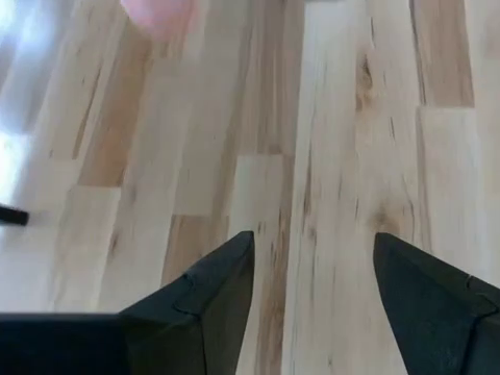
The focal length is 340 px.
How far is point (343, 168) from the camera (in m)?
0.253
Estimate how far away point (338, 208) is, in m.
0.245
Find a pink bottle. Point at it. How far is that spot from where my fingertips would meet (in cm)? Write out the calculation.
Where the fingertips would meet: at (321, 249), depth ≈ 11.0 cm
Pink bottle: at (166, 17), depth ≈ 31.3 cm
Forward = object depth − fingertip depth = 31.3 − 11.0 = 20.3 cm
Right of the fingertips ≈ -12.6 cm
Down from the fingertips ≈ -18.1 cm
Straight-line distance = √(forward² + right² + down²) = √(20.3² + (-12.6)² + (-18.1)²) = 30.0 cm
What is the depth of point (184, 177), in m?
0.264
